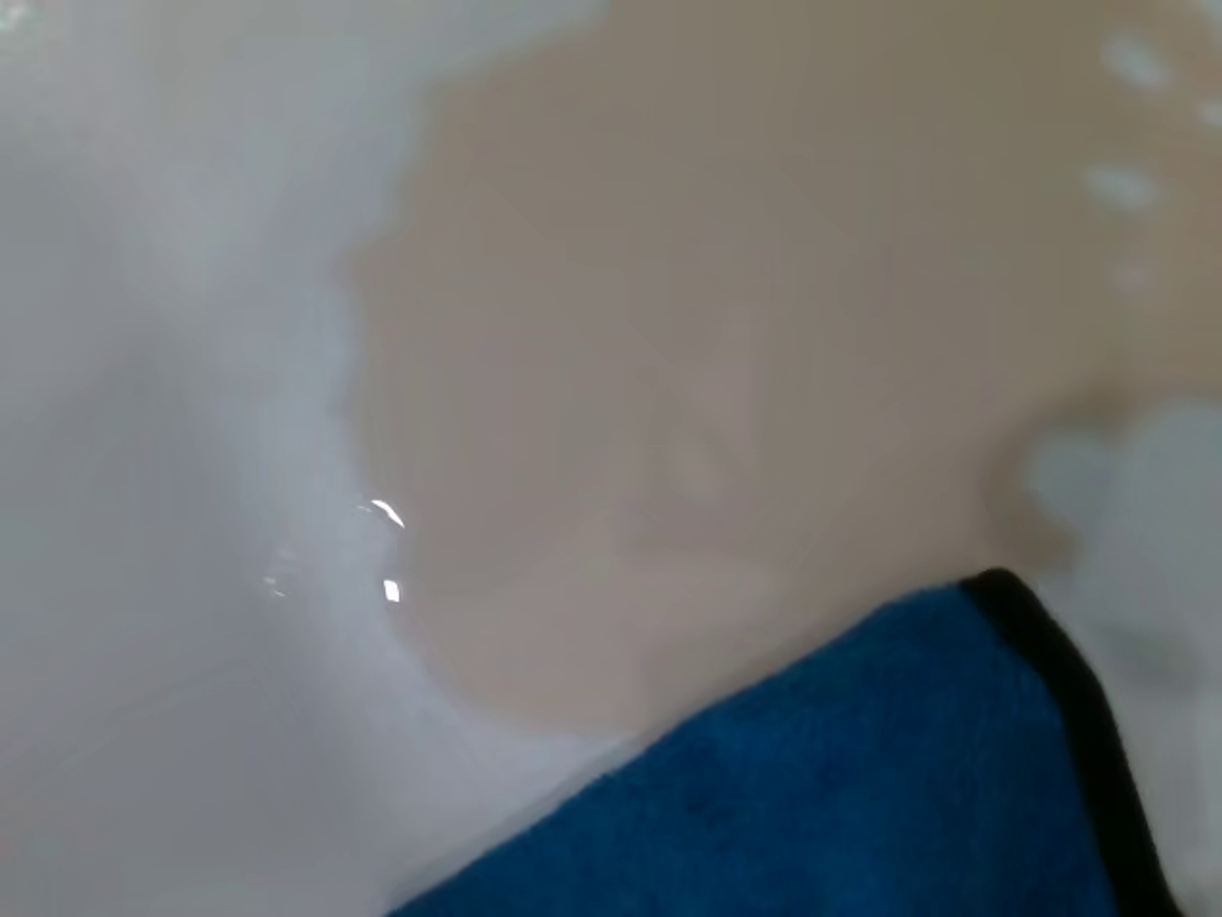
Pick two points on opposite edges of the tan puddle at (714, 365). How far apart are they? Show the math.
Actual span ≈ 12.9 cm
Edges: (367, 365), (1121, 365)
Apparent span = 1121 − 367 = 754 px
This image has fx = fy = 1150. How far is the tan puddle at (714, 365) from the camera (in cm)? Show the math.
Distance = focal length × actual span ÷ apparent span = 1150 × 12.9 ÷ 754 = 19.7 cm
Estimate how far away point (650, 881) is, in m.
0.191
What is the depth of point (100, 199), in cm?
20.3
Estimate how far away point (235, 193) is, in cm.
20.2
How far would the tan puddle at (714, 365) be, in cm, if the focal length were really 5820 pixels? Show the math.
Distance = focal length × actual span ÷ apparent span = 5820 × 12.9 ÷ 754 = 99.6 cm
